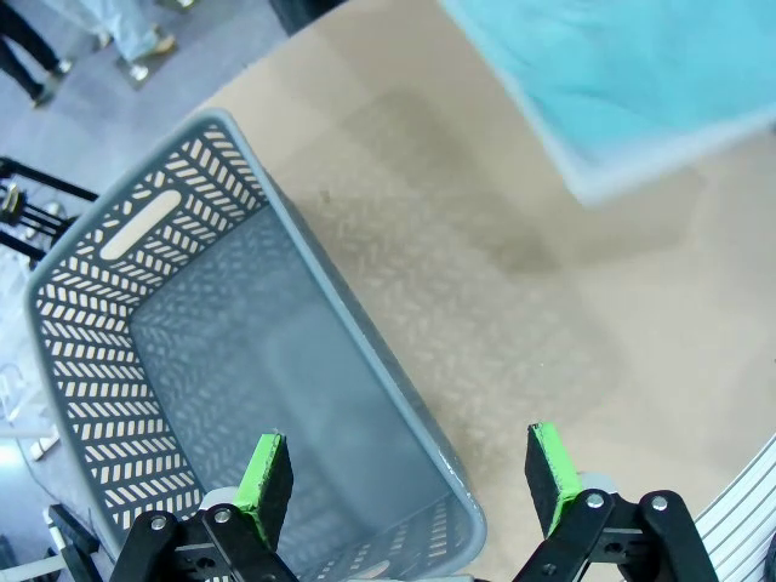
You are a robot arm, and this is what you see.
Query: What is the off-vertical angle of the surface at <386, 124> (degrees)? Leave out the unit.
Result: 90
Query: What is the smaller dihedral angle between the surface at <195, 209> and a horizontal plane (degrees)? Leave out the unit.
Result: 86
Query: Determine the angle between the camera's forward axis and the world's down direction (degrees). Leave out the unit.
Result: 15
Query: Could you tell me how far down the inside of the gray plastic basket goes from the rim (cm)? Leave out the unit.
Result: 12.2
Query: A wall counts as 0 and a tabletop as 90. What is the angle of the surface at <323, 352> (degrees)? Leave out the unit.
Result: 89
